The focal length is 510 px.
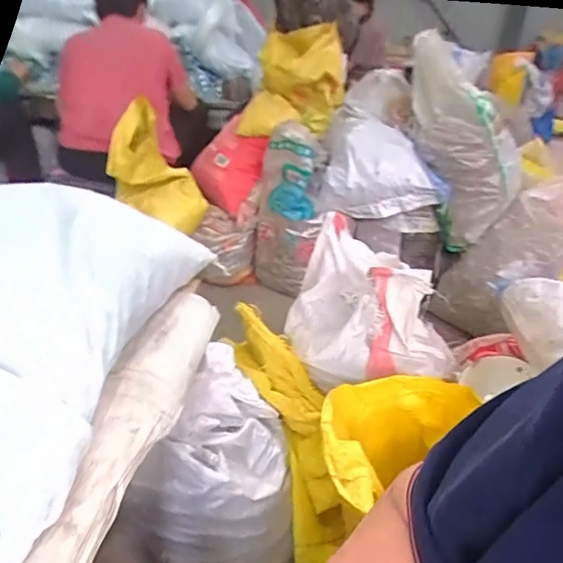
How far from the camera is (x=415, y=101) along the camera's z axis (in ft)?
4.835

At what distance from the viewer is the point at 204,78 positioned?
2.153m

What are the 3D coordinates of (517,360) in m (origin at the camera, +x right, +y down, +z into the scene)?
(0.383, 0.129, 0.831)

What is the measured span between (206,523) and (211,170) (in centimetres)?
116.3

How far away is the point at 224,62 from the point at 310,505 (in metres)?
2.073

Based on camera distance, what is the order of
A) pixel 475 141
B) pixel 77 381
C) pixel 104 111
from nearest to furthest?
pixel 77 381 → pixel 475 141 → pixel 104 111

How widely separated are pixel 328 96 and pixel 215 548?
129.1 cm

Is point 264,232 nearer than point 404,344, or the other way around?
point 404,344

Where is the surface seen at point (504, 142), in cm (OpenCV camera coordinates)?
(67.2, -41.9, 154.1)

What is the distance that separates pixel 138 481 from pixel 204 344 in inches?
7.98

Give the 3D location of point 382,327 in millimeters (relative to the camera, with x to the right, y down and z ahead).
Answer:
(167, 77, 847)

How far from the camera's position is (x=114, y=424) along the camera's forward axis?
0.548 metres

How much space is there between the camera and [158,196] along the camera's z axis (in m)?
1.553

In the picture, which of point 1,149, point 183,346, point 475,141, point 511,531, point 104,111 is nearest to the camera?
point 511,531

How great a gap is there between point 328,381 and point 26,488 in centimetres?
54.3

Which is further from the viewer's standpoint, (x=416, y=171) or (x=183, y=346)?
(x=416, y=171)

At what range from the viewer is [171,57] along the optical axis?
170.9 cm

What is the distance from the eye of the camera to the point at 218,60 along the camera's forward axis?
7.715ft

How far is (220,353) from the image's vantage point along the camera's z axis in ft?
2.391

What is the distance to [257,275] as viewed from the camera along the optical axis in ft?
5.767

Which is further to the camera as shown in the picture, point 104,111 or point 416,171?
point 104,111

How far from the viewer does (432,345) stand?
36.28 inches

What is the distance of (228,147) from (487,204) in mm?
819
